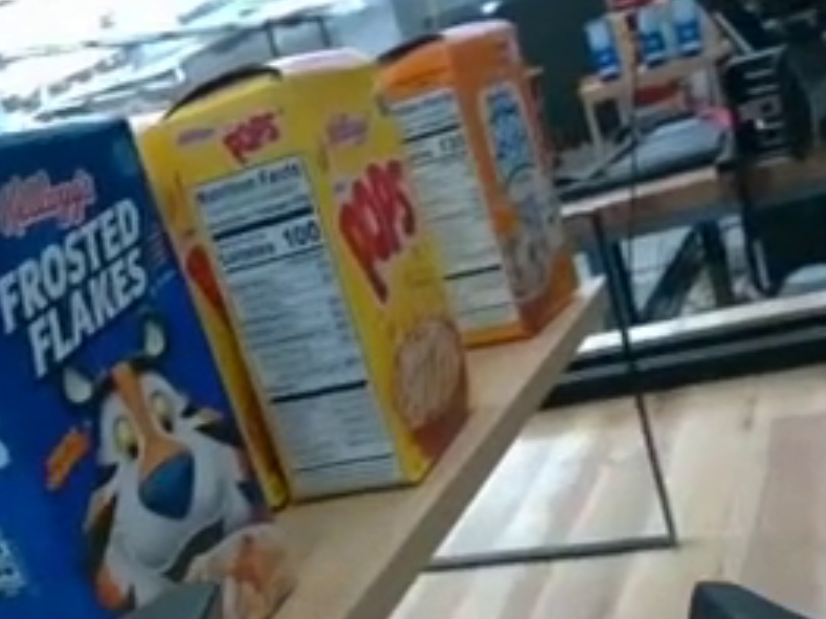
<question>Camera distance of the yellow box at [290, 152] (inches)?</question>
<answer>10.7 in</answer>
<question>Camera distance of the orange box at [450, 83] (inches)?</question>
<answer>15.3 in</answer>
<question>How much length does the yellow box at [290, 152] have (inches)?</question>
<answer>4.7 in</answer>
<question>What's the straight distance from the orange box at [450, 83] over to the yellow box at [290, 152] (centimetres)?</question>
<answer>14.3 cm</answer>
